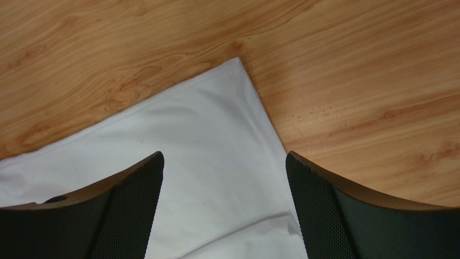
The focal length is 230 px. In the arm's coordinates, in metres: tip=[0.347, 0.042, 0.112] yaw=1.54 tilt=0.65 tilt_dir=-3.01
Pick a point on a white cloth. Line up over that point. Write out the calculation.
White cloth: at (225, 218)
Spot straight below the gripper: (237, 124)
Error right in the image ≈ -0.015 m
Error up in the image ≈ -0.118 m
Image right, in the arm's axes = (cos(yaw), sin(yaw)) = (cos(1.54), sin(1.54)) = (0.031, 1.000)
Image up, in the arm's axes = (-sin(yaw), cos(yaw)) = (-1.000, 0.031)
Move = error right × image right + error up × image up = -0.015 × (0.031, 1.000) + (-0.118) × (-1.000, 0.031) = (0.118, -0.019) m
New position = tip + move = (0.347, 0.042) + (0.118, -0.019) = (0.465, 0.023) m
Length of the move = √(0.118² + (-0.019)²) = 0.120 m
Lined up already (within 0.02 m)? 0.120 ≥ 0.02, so no
